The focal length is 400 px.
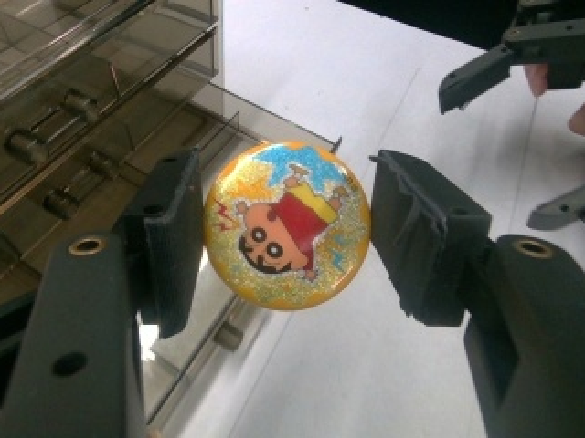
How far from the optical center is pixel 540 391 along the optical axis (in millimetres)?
57

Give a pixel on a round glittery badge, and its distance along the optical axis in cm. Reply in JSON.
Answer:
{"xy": [287, 225], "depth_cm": 9.3}

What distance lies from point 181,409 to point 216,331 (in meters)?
0.039

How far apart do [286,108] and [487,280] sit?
233 millimetres

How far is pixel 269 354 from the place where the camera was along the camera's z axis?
0.187 m

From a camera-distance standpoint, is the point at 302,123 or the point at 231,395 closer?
the point at 231,395

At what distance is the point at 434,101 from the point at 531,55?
0.325 feet

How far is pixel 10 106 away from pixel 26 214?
4.4 cm

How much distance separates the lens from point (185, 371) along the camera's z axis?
0.150 m

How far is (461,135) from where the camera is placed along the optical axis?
0.298 m

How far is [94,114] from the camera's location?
0.471 feet

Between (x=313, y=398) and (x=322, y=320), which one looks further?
(x=322, y=320)

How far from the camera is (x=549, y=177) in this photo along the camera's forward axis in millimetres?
284

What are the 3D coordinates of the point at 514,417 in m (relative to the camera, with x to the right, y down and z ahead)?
(0.034, 0.031, 0.063)

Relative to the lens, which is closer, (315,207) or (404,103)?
(315,207)

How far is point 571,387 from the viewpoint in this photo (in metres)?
0.051

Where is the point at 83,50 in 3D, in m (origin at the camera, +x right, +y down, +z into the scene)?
(-0.077, -0.063, 0.140)

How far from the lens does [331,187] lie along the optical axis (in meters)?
0.095
